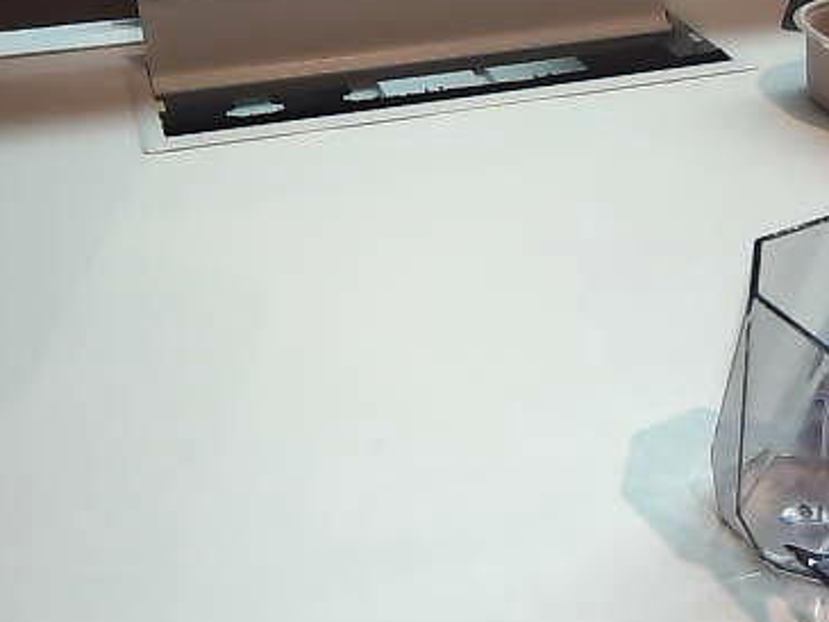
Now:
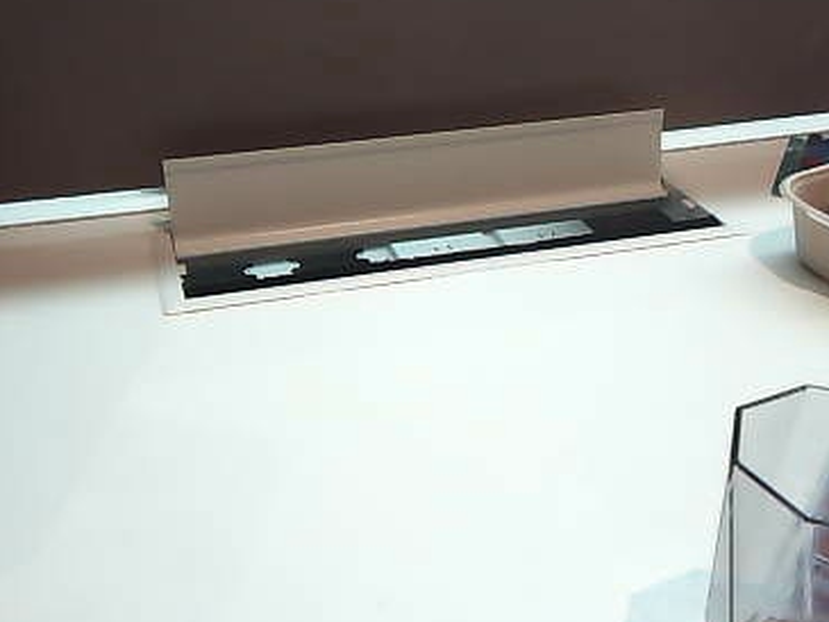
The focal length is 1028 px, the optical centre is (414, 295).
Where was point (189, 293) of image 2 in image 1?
[170, 132]
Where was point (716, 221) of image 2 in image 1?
[724, 55]
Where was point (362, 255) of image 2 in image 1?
[349, 93]
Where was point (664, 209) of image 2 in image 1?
[668, 44]
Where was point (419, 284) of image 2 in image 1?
[411, 122]
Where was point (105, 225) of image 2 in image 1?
[76, 60]
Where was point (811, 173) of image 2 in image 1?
[827, 2]
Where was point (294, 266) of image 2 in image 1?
[278, 105]
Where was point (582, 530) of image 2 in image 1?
[583, 370]
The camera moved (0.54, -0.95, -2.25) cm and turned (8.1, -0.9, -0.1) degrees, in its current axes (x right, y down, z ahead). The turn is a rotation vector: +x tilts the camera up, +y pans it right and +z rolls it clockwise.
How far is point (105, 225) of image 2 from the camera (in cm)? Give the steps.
Match in image 1: (76, 60)
Lens distortion: small
Without the rotation = (76, 60) rotated by (-8.1, 0.9, 0.1) degrees = (101, 209)
Shift in y = 209 - 225 = -16 px
Pixels from centre = 209 - 295 = -86 px
Depth = (focal length × move down - pixels from centre × move ahead) / shift = (1028 × (-0.95) - (-86) × (-2.25)) / (-16) = (-976.6 - 193.5) / (-16) = -1170.1 / (-16) = 73.1 cm
